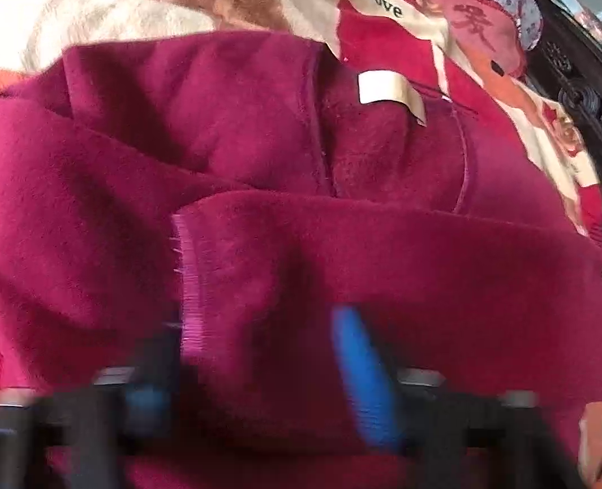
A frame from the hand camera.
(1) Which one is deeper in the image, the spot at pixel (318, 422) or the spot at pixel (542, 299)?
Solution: the spot at pixel (542, 299)
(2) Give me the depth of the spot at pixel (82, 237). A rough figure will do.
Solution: 9 cm
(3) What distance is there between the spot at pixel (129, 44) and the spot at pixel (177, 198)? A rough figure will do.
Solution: 8 cm
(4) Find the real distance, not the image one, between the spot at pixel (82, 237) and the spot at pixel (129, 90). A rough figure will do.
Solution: 6 cm
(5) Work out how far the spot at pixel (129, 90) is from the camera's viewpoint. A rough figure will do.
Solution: 11 cm
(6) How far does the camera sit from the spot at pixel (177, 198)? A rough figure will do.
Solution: 11 cm
